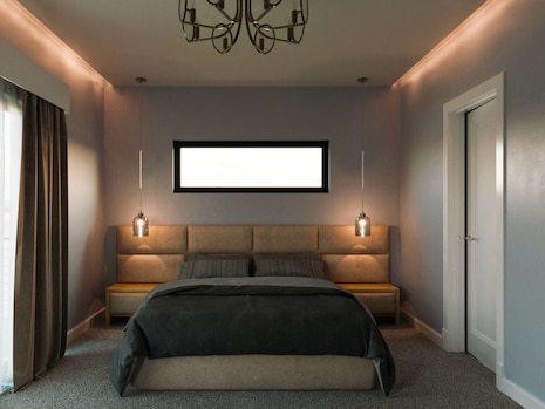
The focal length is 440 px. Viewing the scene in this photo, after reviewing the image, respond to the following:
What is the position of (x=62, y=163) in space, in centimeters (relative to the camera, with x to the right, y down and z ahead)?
(-179, -35, 372)

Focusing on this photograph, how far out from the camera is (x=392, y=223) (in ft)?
17.2

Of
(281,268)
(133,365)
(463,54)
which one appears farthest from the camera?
(281,268)

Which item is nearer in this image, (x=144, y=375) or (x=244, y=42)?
(x=144, y=375)

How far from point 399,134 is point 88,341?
13.2 ft

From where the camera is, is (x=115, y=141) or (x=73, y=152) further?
(x=115, y=141)

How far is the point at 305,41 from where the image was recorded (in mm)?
3777

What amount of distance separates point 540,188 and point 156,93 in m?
3.95

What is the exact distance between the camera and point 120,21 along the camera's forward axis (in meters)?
3.31

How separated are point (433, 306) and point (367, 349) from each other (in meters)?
1.59

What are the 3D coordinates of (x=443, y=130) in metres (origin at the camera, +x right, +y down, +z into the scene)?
(1.54, -0.67, 4.09)

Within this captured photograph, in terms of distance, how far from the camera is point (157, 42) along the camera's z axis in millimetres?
3728

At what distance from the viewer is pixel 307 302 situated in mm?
3417

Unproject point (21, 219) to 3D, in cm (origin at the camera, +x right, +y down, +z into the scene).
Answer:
(-178, 11, 308)

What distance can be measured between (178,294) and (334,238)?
210cm

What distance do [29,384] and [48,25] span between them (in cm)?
270

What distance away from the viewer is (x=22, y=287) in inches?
122

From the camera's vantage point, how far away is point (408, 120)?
4.99 metres

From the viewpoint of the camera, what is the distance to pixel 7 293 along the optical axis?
3053 mm

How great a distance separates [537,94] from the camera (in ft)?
9.26

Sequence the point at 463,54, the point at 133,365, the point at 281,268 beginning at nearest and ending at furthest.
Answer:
the point at 133,365 → the point at 463,54 → the point at 281,268

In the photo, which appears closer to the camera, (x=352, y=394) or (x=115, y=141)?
(x=352, y=394)

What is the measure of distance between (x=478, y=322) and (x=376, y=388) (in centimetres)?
127
